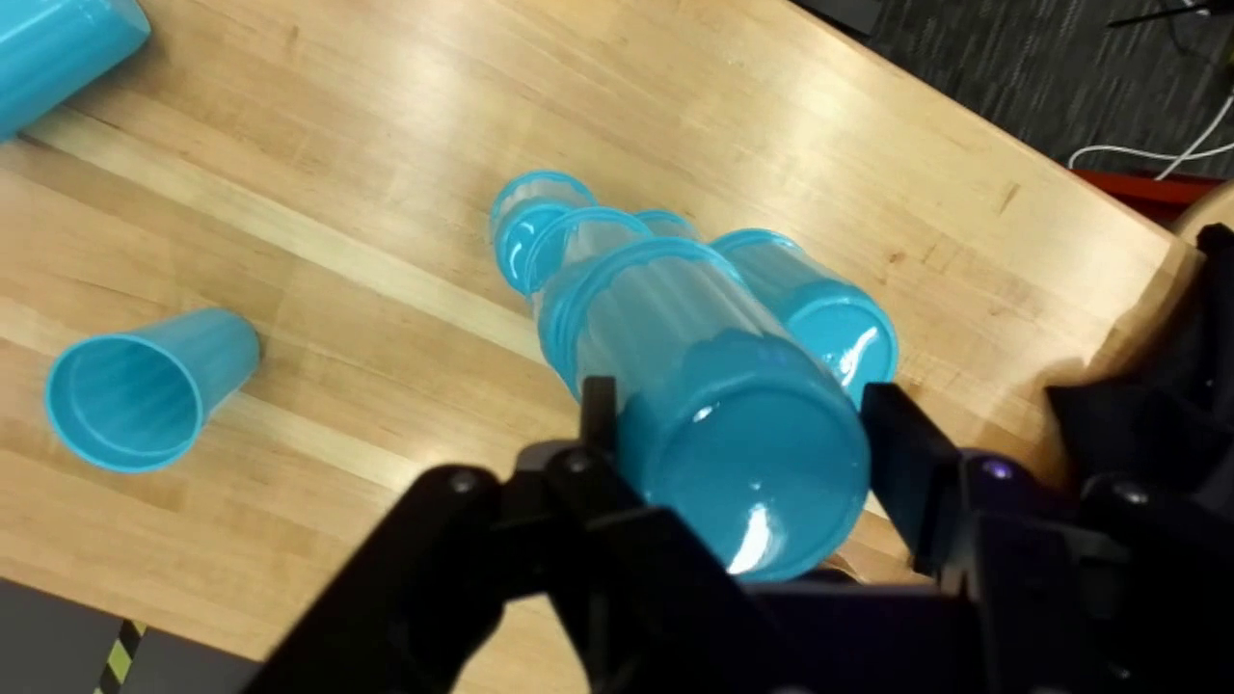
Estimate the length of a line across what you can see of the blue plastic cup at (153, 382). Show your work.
Physical size ≈ 7.2 cm
Opposite edges: (140, 329), (174, 460)
Apparent size = √((174 − 140)² + (460 − 329)²) = 135 px
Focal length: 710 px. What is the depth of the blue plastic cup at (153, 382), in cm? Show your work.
Distance from the camera = focal length × physical size / apparent size = 710 × 7.2 / 135 = 37.9 cm
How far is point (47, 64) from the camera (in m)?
0.377
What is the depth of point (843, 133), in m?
0.477
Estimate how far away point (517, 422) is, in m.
0.503
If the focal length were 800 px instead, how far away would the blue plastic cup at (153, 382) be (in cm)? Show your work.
Distance from the camera = focal length × physical size / apparent size = 800 × 7.2 / 135 = 42.7 cm
